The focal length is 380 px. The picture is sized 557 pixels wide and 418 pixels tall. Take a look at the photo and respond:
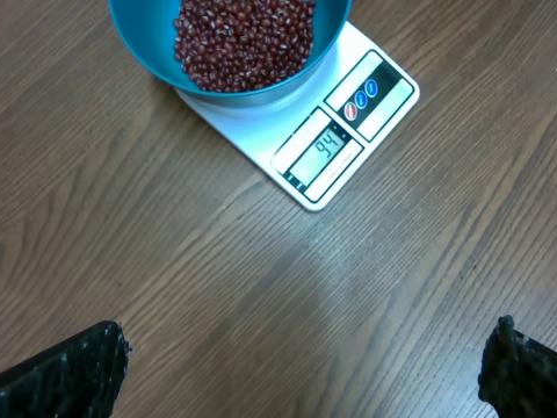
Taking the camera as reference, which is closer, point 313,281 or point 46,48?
point 313,281

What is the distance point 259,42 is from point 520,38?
0.26 meters

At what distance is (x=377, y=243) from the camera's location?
13.05 inches

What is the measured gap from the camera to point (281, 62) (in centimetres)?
30.6

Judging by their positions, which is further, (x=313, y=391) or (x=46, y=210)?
(x=46, y=210)

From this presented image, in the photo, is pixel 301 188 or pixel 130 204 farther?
pixel 130 204

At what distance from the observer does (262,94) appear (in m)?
0.26

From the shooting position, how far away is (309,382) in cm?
32.0

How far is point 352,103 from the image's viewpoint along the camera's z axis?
329 mm

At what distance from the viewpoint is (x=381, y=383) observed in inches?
12.45

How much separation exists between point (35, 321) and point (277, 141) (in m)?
0.26

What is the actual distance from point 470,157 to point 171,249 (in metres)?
0.28

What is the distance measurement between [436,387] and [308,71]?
279 mm

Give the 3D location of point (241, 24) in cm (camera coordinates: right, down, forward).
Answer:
(-2.9, -15.0, 30.9)

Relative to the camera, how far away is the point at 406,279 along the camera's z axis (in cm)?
32.6

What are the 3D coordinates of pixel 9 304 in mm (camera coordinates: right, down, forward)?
(-231, 83, 343)

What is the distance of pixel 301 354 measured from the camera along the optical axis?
0.32 metres
